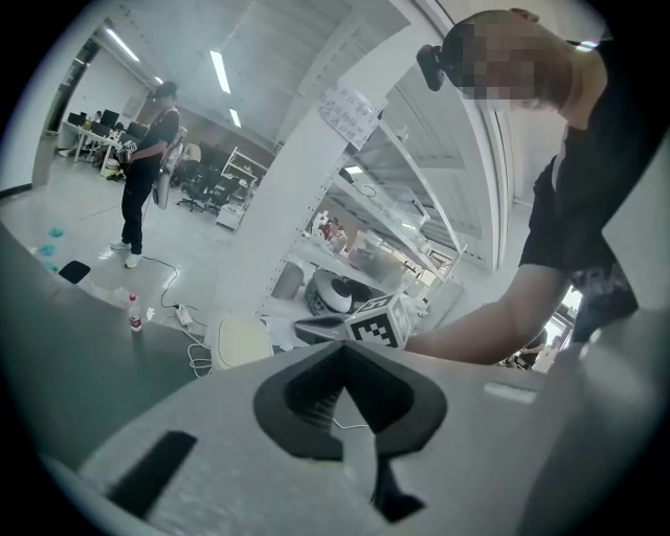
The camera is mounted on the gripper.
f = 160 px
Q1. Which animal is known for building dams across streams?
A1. The beaver

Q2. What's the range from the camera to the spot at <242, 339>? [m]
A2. About 0.51 m.

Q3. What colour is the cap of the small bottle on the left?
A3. The bottle's cap is red.

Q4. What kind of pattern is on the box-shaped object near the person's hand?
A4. It has a black and white pattern of square blocks, like a printed marker.

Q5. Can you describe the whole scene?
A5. This is a wide, fisheye view of a bright indoor workspace with desks and chairs in the background. A person in a dark top leans in on the right with an arm reaching forward, while another person stands on the left. Dark gripper jaws are visible at the bottom, and there are shelves with various items in the middle.

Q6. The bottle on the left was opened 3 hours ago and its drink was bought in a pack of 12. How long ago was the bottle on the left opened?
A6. 3 hours ago

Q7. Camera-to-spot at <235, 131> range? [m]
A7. About 3.37 m.

